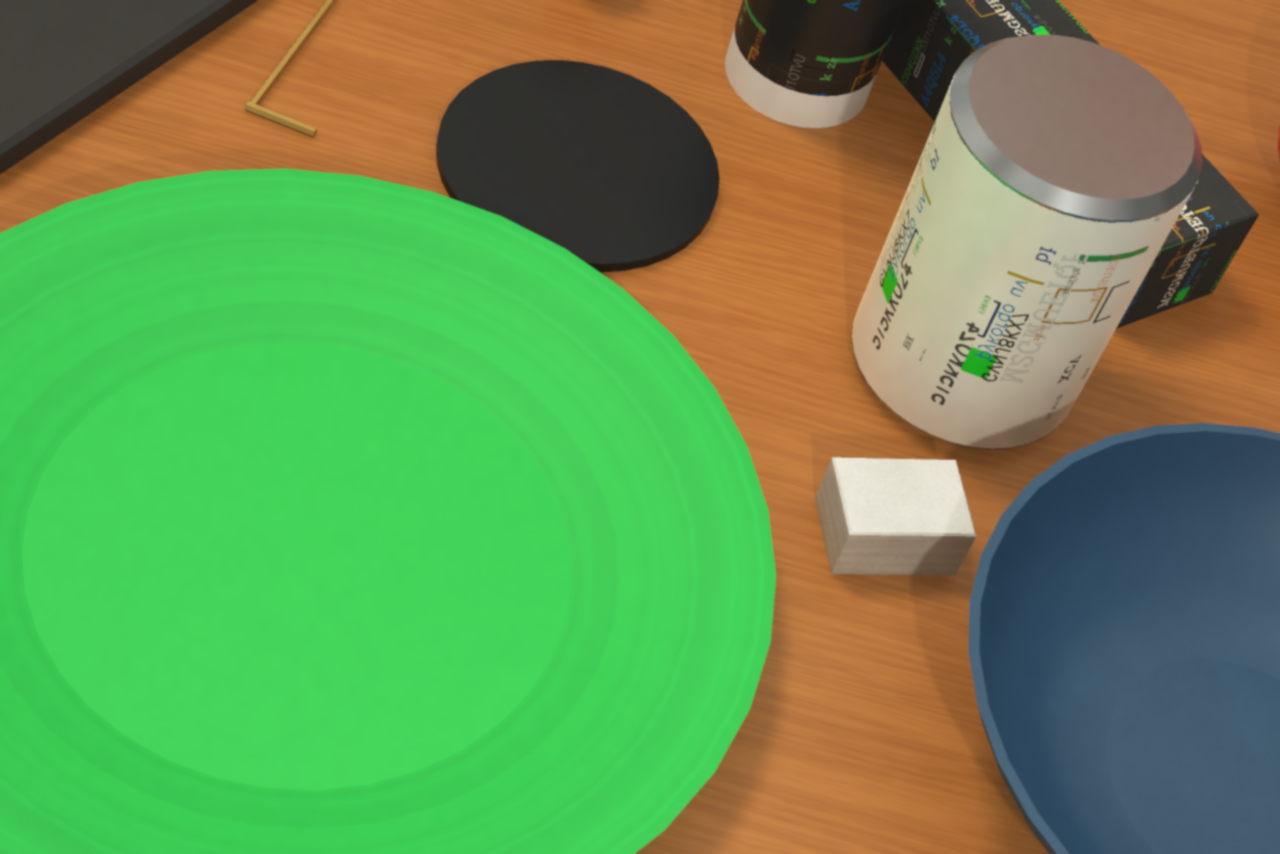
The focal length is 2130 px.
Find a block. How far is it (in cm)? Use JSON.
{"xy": [894, 516], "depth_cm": 60.9}
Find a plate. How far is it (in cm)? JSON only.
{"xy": [356, 532], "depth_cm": 58.9}
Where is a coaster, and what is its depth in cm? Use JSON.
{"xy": [581, 160], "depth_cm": 69.9}
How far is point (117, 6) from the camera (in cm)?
69.0
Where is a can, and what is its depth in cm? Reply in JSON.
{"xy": [1022, 238], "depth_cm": 58.7}
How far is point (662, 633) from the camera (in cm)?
57.8
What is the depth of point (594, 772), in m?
0.545
